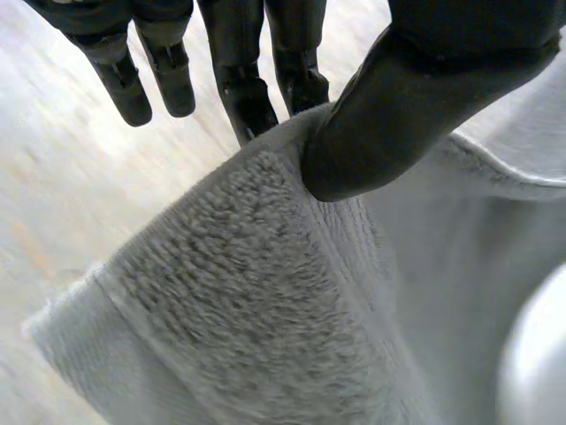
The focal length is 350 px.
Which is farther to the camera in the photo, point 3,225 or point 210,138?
point 210,138

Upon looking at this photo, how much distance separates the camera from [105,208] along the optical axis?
0.552 m

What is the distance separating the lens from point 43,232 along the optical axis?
52.0cm

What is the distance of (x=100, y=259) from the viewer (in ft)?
1.725

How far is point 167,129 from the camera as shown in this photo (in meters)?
0.615

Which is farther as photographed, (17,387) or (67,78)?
(67,78)

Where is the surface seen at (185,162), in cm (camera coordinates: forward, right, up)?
(60.7, -17.2, 9.3)

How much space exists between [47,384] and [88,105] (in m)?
0.437

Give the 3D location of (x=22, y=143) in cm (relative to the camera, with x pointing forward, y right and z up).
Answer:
(55.0, -41.8, 11.5)

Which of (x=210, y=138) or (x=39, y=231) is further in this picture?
(x=210, y=138)

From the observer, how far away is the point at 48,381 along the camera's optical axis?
46.0 cm

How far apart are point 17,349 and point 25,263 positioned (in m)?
0.118

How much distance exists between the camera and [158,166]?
59.4cm

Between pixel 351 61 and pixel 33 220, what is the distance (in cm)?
68.5

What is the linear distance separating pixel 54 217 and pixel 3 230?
0.068 meters

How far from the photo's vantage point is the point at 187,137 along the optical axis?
2.037ft

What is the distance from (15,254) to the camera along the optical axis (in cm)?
50.2

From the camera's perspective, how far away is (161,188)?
1.915ft

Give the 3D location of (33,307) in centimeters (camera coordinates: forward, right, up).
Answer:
(48.4, -35.3, -13.0)

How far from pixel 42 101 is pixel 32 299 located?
0.326 metres

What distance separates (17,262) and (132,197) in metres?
0.182
